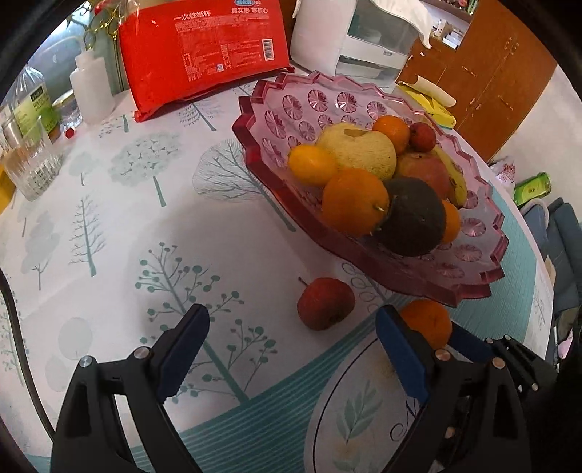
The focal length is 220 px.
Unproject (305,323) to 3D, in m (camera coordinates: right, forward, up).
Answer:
(0.010, 0.133, -0.048)

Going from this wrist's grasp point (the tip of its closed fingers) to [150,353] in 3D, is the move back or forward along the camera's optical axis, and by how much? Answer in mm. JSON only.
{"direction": "back", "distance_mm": 63}

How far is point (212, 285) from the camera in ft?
0.480

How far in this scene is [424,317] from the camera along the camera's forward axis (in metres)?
0.127

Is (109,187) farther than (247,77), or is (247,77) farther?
(247,77)

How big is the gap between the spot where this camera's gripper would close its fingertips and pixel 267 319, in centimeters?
2.4

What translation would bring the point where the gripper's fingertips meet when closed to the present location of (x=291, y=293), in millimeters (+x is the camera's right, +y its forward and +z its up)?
(2, 24, 2)

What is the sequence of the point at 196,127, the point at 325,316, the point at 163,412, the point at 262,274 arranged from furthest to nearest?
the point at 196,127, the point at 262,274, the point at 325,316, the point at 163,412

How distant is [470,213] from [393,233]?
137mm

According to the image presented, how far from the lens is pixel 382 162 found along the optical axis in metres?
0.155

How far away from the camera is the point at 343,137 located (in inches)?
6.25

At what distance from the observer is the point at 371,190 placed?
4.41 inches

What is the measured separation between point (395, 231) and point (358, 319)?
0.228 ft

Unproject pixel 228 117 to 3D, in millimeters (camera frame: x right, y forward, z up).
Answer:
(-76, 239, 161)

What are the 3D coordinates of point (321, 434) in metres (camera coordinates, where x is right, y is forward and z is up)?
(0.022, 0.110, -0.127)

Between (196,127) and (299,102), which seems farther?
(196,127)

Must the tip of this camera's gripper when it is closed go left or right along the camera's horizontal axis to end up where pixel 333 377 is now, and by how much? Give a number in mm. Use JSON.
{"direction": "right", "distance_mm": 30}

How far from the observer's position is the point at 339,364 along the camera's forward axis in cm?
13.6

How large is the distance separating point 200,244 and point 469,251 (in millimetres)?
223

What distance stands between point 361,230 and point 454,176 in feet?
0.544

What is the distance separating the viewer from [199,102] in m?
0.250

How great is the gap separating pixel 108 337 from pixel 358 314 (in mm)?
187

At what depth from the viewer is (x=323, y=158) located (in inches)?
5.83

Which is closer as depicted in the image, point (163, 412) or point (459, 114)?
point (163, 412)

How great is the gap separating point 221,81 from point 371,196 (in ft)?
0.920

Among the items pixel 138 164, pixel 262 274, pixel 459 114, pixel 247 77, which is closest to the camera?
pixel 262 274

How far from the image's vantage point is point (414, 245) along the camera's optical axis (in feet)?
0.427
